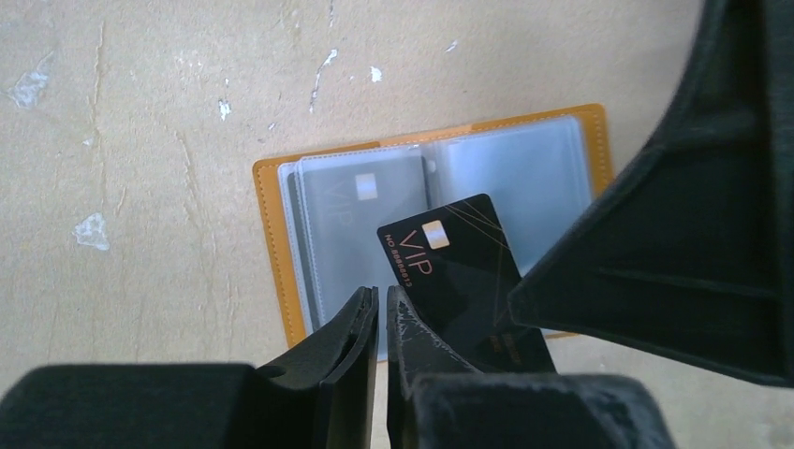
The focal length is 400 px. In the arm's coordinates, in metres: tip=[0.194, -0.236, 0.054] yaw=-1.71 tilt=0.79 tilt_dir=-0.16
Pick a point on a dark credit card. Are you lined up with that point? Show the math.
Dark credit card: pixel (445, 245)
Spot straight below the gripper: (384, 277)
Error right in the picture: about 0.024 m
Error up in the picture: about 0.018 m
Picture right, in the arm's axes = (cos(yaw), sin(yaw)) = (cos(-1.71), sin(-1.71)) = (-0.139, -0.990)
Picture up, in the arm's axes = (-sin(yaw), cos(yaw)) = (0.990, -0.139)
Move = error right * picture right + error up * picture up = 0.024 * (-0.139, -0.990) + 0.018 * (0.990, -0.139) = (0.014, -0.026) m
Target = tip + move = (0.194, -0.236) + (0.014, -0.026) = (0.208, -0.262) m
Length of the move = sqrt(0.014^2 + (-0.026)^2) = 0.030 m
Lined up (within 0.02 m)? 0.030 >= 0.02, so no
